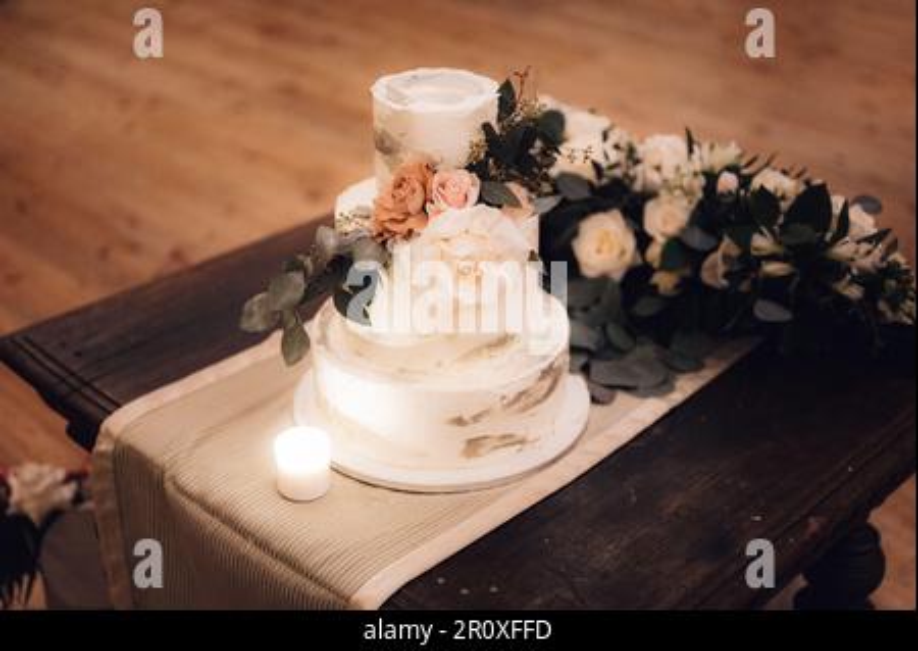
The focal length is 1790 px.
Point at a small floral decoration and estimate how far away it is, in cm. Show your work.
Position in the image: (413, 209)
Edges: (241, 327), (564, 119)
Size in pixels = √((564 − 241)² + (327 − 119)²) = 384 px
Actual size ≈ 37.3 cm
Depth = focal length × actual size / size in pixels = 1790 × 37.3 / 384 = 173.9 cm
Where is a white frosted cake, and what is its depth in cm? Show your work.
Position in the image: (437, 360)
Edges: (425, 70), (453, 486)
Size in pixels = √((453 − 425)² + (486 − 70)²) = 417 px
Actual size ≈ 41.3 cm
Depth = focal length × actual size / size in pixels = 1790 × 41.3 / 417 = 177.3 cm
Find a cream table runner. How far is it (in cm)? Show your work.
Position in the image: (272, 539)
Edges: (100, 515), (749, 343)
Size in pixels = √((749 − 100)² + (515 − 343)²) = 671 px
Actual size ≈ 68.3 cm
Depth = focal length × actual size / size in pixels = 1790 × 68.3 / 671 = 182.2 cm
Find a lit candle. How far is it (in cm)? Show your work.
Position in the image: (302, 464)
Edges: (300, 427), (302, 501)
Size in pixels = √((302 − 300)² + (501 − 427)²) = 74 px
Actual size ≈ 7.3 cm
Depth = focal length × actual size / size in pixels = 1790 × 7.3 / 74 = 176.6 cm
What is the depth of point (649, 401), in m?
1.971
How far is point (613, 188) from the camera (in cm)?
214.7
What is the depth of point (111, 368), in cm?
201.1
